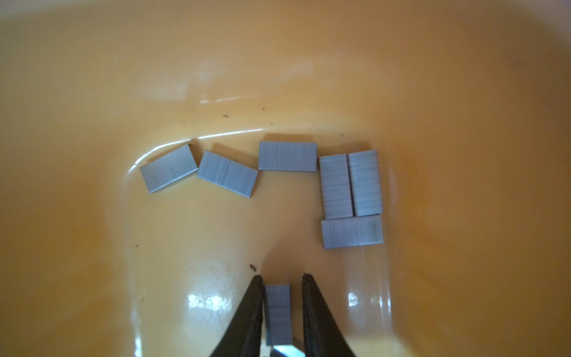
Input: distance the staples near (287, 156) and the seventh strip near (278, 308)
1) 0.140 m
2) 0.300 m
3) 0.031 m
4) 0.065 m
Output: 4
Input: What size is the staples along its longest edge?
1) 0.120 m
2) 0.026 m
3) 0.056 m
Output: 2
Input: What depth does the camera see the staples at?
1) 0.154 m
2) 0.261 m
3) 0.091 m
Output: 3
